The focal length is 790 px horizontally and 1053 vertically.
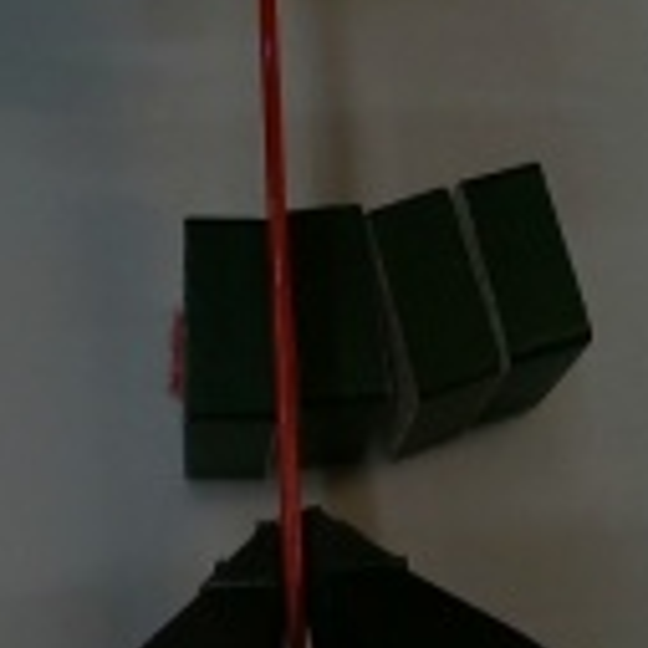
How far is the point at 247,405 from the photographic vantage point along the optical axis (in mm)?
164

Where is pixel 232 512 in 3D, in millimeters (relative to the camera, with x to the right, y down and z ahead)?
(-23, 35, 190)

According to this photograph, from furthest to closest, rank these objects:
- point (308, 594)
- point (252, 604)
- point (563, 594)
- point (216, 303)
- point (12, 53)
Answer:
1. point (12, 53)
2. point (563, 594)
3. point (216, 303)
4. point (308, 594)
5. point (252, 604)

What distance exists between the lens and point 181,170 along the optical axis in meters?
0.219

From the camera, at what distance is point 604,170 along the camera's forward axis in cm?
23.8

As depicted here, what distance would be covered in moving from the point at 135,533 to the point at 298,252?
6.4 cm

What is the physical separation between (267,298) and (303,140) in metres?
0.064

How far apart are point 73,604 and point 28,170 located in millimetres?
90

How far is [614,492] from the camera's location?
20.6 centimetres

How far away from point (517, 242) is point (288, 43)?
0.091 m

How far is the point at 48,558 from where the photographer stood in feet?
0.591

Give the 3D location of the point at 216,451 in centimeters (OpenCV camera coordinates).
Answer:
(-2.4, 2.1, 17.4)

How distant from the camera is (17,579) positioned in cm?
17.7

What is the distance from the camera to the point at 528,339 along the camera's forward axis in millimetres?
174

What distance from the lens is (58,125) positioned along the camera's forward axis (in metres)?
0.218

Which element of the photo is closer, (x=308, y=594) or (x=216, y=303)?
(x=308, y=594)

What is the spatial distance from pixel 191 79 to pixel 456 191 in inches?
3.39

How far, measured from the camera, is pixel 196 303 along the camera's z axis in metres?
0.170

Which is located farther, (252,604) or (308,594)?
(308,594)

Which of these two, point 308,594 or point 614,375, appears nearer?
point 308,594

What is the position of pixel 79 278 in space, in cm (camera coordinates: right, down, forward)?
(-6.4, -0.9, 20.4)

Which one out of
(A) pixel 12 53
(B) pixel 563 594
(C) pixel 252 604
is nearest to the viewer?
(C) pixel 252 604

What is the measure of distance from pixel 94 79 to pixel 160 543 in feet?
0.336
